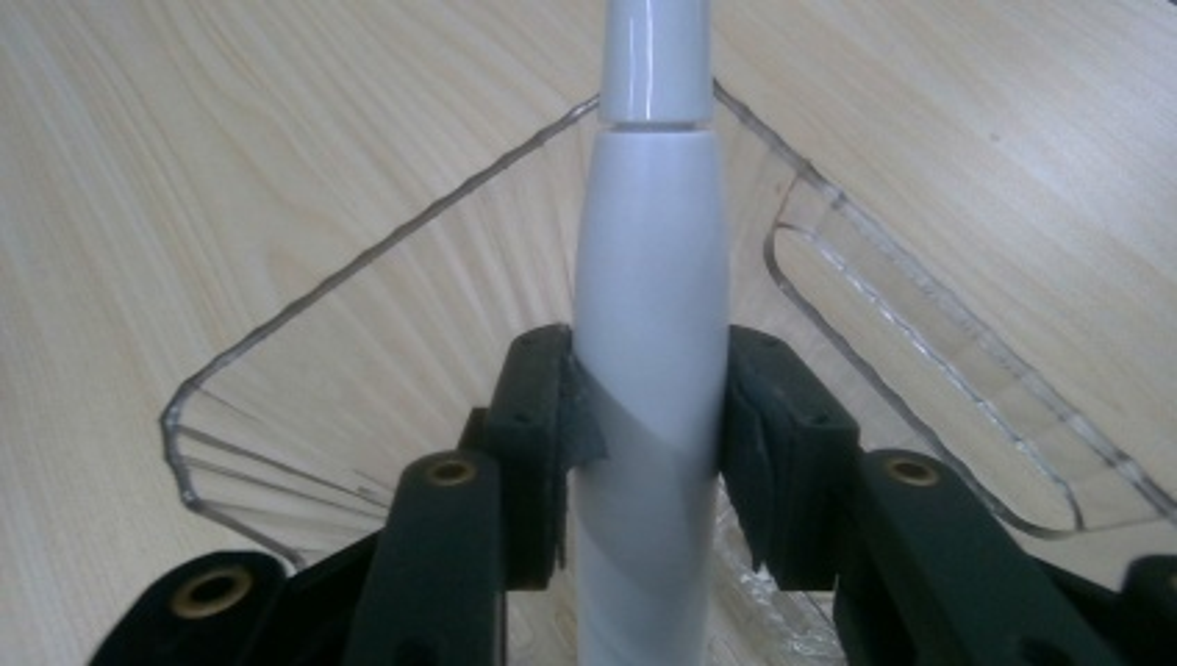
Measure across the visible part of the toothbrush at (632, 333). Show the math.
Actual size ≈ 2.2 cm
Endpoints: (576, 333), (725, 333)
Size in pixels = 725 - 576 = 149 px
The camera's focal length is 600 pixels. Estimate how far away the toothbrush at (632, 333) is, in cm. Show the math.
Distance from the camera = focal length × actual size / size in pixels = 600 × 2.2 / 149 = 8.9 cm
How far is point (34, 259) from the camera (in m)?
0.22
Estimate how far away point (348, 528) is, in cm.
17.7
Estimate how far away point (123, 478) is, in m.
0.19
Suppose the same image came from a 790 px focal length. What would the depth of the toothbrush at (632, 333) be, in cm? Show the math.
Distance from the camera = focal length × actual size / size in pixels = 790 × 2.2 / 149 = 11.7 cm
